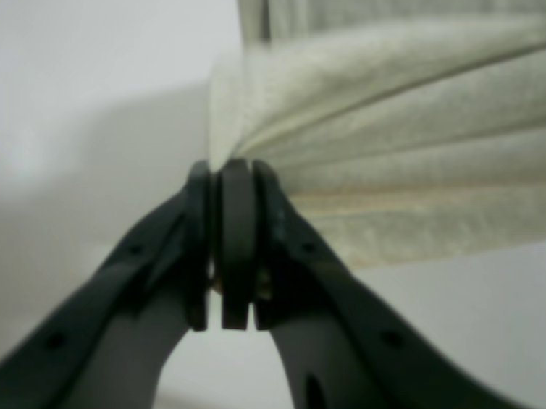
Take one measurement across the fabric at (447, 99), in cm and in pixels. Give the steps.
Real size ≈ 9.4 cm
Endpoints: (442, 1), (455, 255)
Apparent size = sqrt((455 - 442)^2 + (255 - 1)^2) = 254 px
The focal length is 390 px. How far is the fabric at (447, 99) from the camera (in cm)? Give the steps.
Depth = focal length * real size / apparent size = 390 * 9.4 / 254 = 14.4 cm
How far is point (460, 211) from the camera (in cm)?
14.9
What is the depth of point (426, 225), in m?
0.15
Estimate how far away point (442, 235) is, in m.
0.15
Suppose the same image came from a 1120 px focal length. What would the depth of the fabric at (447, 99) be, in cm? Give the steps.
Depth = focal length * real size / apparent size = 1120 * 9.4 / 254 = 41.4 cm
